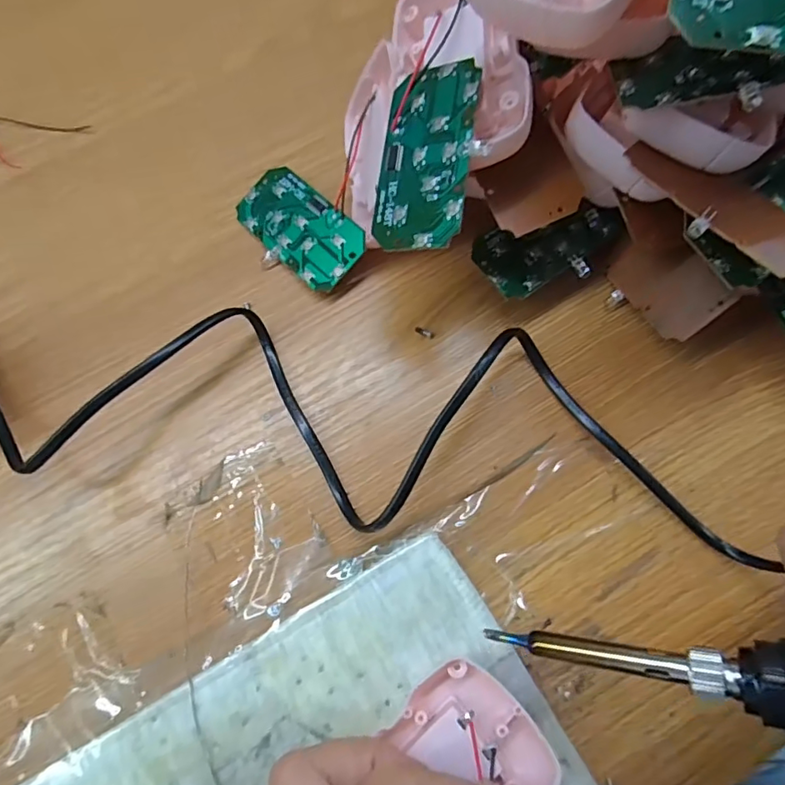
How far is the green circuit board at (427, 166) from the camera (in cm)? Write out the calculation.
Opposite edges: (438, 67), (413, 250)
Actual size ≈ 7.0 cm
Size in pixels = sqrt((438 - 413)^2 + (250 - 67)^2) = 185 px
Focal length ≈ 530 px
Depth = focal length * actual size / size in pixels = 530 * 7.0 / 185 = 20.1 cm
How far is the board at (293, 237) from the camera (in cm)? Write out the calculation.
Opposite edges: (250, 189), (350, 271)
Actual size ≈ 6.4 cm
Size in pixels = sqrt((350 - 250)^2 + (271 - 189)^2) = 129 px
Depth = focal length * actual size / size in pixels = 530 * 6.4 / 129 = 26.3 cm
